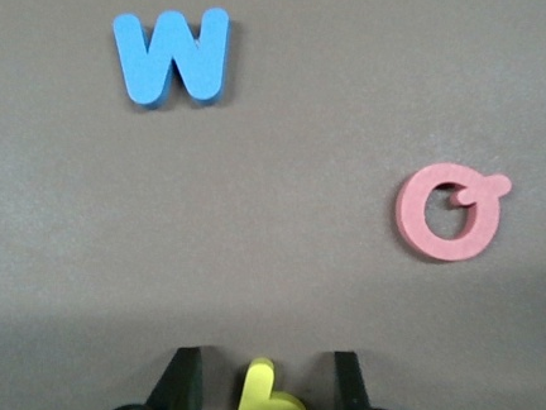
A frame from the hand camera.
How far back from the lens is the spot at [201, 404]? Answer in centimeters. 15.8
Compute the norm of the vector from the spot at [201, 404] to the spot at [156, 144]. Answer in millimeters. 87
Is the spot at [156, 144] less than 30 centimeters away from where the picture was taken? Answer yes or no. yes
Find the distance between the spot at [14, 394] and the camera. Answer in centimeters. 16.0
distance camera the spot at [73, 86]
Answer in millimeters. 171
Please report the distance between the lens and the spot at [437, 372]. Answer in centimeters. 15.8
